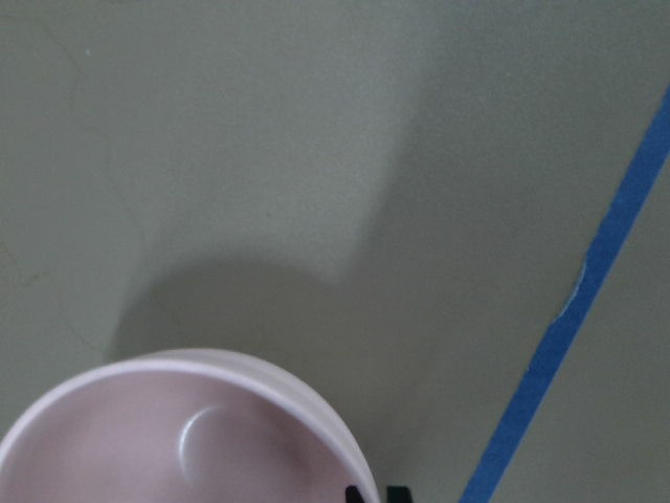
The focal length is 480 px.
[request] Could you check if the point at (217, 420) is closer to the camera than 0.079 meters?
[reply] no
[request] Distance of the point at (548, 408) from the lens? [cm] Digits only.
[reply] 17.5
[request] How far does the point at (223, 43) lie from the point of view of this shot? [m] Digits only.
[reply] 0.171
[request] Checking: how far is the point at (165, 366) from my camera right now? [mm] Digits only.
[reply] 161
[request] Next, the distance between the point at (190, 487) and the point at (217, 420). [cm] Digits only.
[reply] 2.9
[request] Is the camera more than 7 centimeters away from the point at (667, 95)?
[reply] yes
